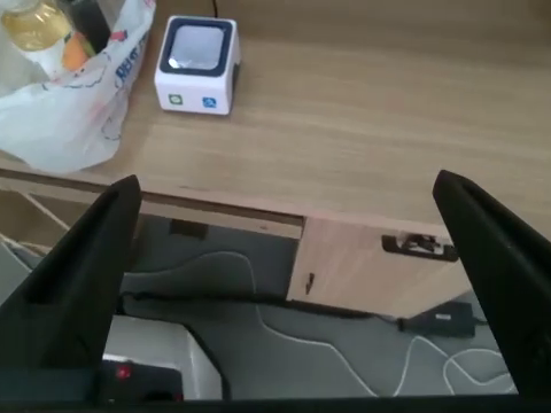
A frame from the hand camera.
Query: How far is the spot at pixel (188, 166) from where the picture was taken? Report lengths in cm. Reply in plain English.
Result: The camera is separated from the spot at pixel (188, 166) by 47.1 cm.
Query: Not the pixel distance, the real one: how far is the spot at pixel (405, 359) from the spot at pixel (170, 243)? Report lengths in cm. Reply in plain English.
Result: distance from the spot at pixel (405, 359) to the spot at pixel (170, 243) is roughly 76.7 cm
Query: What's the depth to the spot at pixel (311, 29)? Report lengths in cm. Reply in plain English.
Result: Seen from the camera, the spot at pixel (311, 29) lies at a depth of 58.9 cm.
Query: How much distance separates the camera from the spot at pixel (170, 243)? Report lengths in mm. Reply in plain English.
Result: The spot at pixel (170, 243) has a depth from the camera of 1171 mm.
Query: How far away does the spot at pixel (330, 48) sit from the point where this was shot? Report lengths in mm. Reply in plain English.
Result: The distance between the lens and the spot at pixel (330, 48) is 571 mm.
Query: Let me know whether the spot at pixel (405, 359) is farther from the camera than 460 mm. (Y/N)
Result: Y.
